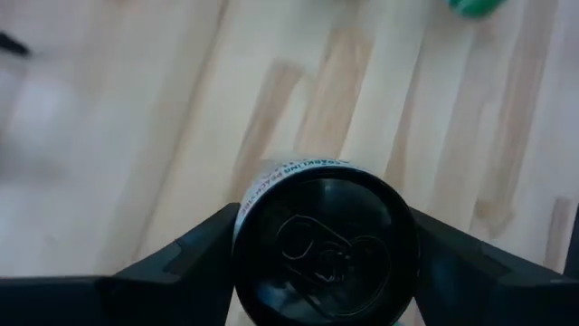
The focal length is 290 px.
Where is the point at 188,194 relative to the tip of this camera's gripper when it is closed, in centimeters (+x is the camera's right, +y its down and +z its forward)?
(-10.1, 0.6, 14.7)

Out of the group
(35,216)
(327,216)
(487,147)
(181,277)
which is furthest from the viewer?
(487,147)

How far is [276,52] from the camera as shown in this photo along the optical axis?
0.268 m

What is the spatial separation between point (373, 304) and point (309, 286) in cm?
2.0

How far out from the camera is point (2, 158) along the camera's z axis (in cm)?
24.7

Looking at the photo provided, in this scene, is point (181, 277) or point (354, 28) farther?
point (354, 28)

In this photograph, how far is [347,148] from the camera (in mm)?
269

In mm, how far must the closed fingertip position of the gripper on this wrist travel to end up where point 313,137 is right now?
164

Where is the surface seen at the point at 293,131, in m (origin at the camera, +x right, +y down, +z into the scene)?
(0.001, -0.031, 0.266)

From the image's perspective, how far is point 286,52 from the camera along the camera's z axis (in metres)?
0.269

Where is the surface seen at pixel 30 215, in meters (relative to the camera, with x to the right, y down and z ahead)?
(-0.223, 0.042, 0.247)

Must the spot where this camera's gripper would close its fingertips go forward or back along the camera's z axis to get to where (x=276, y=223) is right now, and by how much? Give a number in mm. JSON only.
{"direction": "back", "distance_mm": 26}

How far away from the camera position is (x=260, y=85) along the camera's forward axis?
26.6cm

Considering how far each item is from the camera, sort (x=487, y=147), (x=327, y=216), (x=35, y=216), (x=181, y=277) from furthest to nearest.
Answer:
(x=487, y=147)
(x=35, y=216)
(x=327, y=216)
(x=181, y=277)

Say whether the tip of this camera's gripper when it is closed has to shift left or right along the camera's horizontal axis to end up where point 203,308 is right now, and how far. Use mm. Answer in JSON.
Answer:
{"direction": "left", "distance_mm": 31}

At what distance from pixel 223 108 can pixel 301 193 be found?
19.8cm

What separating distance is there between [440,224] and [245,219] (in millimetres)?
57

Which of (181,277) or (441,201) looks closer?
(181,277)

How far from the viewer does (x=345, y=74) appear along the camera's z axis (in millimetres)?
272

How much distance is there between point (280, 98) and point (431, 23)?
0.165 meters

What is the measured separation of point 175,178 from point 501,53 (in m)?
0.331

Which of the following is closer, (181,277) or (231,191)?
(181,277)

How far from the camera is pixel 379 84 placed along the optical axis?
27.4 centimetres

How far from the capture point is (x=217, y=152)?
0.854 ft

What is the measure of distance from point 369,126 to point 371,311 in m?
0.208

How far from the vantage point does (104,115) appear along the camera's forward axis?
0.836 feet

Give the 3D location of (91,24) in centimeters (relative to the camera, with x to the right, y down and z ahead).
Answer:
(-17.8, -12.5, 25.7)
